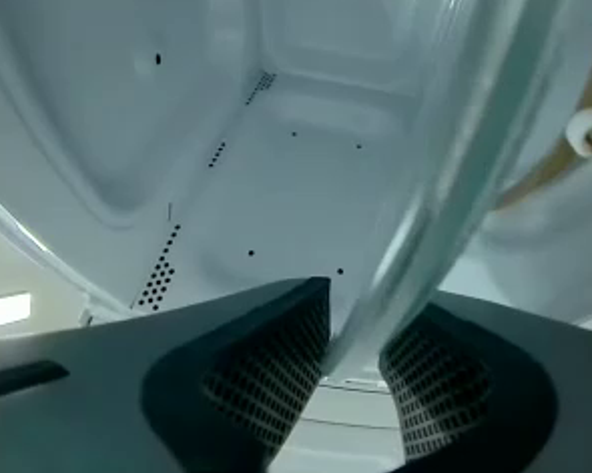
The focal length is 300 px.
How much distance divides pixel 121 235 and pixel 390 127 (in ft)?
0.79

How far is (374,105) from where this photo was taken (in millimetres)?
280

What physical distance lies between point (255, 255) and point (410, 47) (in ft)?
0.74

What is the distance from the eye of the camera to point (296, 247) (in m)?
0.22

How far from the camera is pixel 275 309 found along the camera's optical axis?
0.307 ft

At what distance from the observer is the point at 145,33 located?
0.515 feet

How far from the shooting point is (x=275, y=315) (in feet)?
0.29

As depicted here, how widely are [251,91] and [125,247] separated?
198 mm

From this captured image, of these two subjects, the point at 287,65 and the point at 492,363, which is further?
the point at 287,65

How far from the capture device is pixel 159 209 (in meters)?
0.20

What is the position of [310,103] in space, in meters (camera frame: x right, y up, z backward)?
(0.011, 0.133, -0.288)

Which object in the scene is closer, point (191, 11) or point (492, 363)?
point (492, 363)

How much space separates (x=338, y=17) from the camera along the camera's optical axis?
0.755ft

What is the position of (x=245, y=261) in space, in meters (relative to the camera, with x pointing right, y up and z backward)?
(-0.033, -0.017, -0.208)

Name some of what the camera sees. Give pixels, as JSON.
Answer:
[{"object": "glass plate", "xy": [500, 9]}]

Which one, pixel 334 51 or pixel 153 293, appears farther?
pixel 334 51

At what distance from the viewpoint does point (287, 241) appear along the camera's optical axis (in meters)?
0.22

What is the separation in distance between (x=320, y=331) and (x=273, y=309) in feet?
0.10
